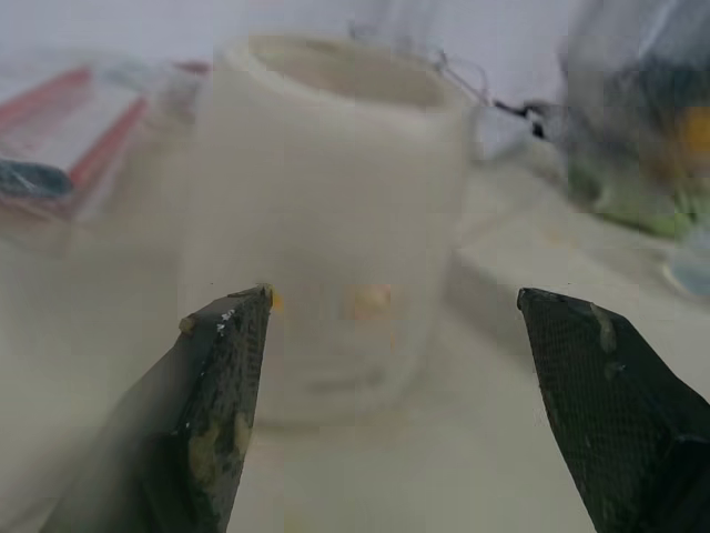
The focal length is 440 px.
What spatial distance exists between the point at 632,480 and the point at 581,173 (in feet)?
1.70

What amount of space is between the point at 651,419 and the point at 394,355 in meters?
0.14

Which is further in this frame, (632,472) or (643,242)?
(643,242)

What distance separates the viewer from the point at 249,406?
84mm

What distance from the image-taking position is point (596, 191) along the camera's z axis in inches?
19.64

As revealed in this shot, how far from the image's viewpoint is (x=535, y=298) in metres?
0.10

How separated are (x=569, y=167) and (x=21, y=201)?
0.54m

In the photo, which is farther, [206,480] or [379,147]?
[379,147]

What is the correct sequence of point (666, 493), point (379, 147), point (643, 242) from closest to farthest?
point (666, 493) → point (379, 147) → point (643, 242)

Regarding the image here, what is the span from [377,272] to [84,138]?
26.5cm

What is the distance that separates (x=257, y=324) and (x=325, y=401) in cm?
11.3

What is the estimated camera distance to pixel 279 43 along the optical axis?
186 millimetres

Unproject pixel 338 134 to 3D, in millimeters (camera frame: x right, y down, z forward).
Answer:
(-4, -42, 137)

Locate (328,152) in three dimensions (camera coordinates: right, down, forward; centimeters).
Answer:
(-0.7, -3.7, 13.9)

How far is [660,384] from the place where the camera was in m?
0.06

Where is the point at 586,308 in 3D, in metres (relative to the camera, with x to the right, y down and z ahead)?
(0.044, 0.007, 0.081)

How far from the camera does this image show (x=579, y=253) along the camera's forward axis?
16.07 inches

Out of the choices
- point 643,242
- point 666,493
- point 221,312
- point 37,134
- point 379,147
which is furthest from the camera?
point 643,242

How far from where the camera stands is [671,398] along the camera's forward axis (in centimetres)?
6.0

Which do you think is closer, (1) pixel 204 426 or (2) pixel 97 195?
(1) pixel 204 426

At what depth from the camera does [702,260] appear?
383mm

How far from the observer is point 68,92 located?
0.32 m
